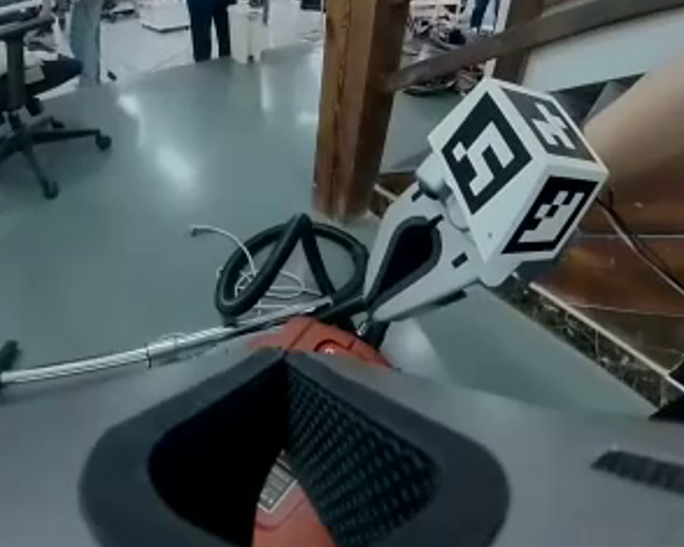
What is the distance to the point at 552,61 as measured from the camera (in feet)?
5.228

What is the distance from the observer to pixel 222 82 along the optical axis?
1937mm

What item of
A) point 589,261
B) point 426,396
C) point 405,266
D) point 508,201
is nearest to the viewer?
point 426,396

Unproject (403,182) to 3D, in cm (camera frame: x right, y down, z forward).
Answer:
(19.7, -27.7, 107.9)

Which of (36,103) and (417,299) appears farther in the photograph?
(36,103)

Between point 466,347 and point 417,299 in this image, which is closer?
point 417,299

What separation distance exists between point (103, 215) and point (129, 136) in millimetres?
606

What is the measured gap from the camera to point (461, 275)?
239 mm

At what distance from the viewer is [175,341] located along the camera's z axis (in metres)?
0.728

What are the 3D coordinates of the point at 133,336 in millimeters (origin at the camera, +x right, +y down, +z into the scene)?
(-495, 174, 780)

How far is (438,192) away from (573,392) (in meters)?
0.909

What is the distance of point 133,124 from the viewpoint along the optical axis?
4.756ft

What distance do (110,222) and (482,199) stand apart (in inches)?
46.21

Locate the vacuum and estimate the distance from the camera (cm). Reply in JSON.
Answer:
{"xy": [317, 343], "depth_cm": 38.5}

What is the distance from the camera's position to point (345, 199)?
1.100 meters

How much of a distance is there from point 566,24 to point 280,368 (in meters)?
0.728

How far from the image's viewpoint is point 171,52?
2.979 meters

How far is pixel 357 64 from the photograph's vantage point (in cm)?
77.4
